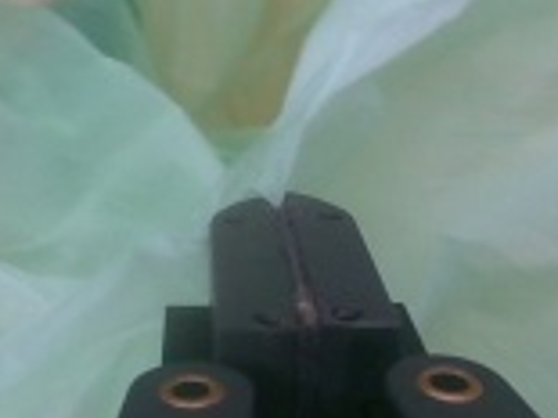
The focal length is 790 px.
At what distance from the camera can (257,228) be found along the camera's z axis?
0.330 ft

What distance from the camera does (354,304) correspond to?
0.082 meters

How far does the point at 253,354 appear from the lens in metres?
0.079

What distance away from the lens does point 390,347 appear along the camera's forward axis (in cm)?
8.0

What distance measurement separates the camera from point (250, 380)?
79mm

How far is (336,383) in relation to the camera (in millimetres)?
80

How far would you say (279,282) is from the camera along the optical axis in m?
0.087

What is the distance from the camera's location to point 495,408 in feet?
0.227
